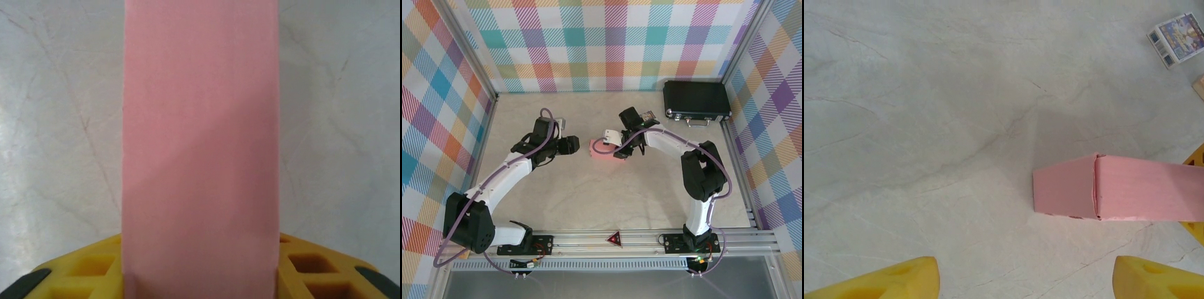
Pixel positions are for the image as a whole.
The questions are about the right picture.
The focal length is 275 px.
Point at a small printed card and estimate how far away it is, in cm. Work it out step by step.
Position in the image: (1179, 38)
Edges: (1167, 20), (1189, 58)
Apparent span = √((1189 − 1167)² + (58 − 20)²) = 44 px
True span ≈ 6.1 cm
Distance = focal length × true span / apparent span = 275 × 6.1 / 44 = 38.1 cm
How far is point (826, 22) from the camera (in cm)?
23.7
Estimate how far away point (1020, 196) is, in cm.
26.1
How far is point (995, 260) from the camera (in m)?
0.239
